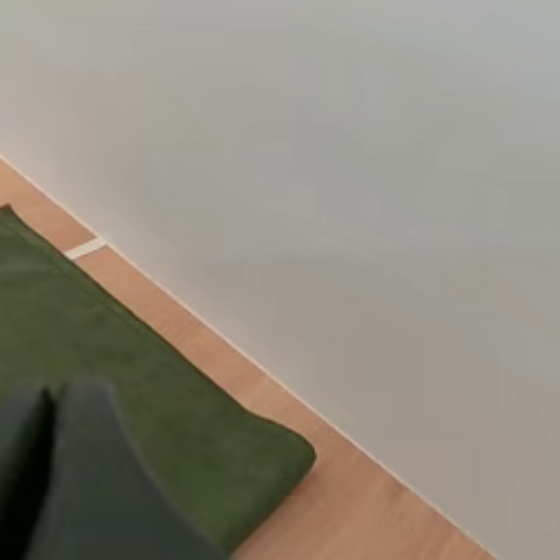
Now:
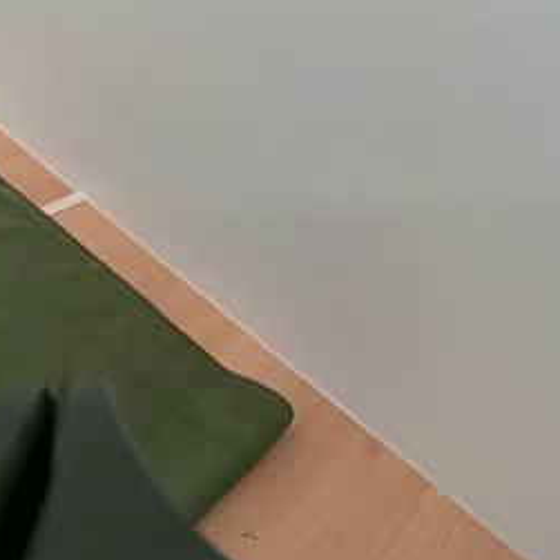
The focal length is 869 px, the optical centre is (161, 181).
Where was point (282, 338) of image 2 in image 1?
[303, 380]
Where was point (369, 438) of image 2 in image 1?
[391, 480]
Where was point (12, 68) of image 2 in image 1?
[35, 116]
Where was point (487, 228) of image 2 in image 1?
[504, 268]
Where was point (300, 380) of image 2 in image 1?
[321, 422]
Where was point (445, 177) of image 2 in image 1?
[461, 218]
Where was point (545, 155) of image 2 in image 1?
[559, 195]
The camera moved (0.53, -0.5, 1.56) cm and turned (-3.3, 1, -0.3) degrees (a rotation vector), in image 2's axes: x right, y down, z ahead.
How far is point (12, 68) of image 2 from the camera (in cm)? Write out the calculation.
Match in image 1: (35, 116)
Lens distortion: small
Without the rotation = (35, 116) rotated by (3.3, -1, 0.3) degrees = (19, 64)
Parallax in x = 19 - 12 = 7 px, too small to triangulate
Depth ≈ 81.8 cm
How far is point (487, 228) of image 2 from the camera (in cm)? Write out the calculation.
Match in image 1: (504, 268)
Lens distortion: small
Without the rotation = (504, 268) rotated by (3.3, -1, 0.3) degrees = (485, 219)
Parallax in y = 219 - 228 = -9 px, too small to triangulate
Depth ≈ 54.9 cm
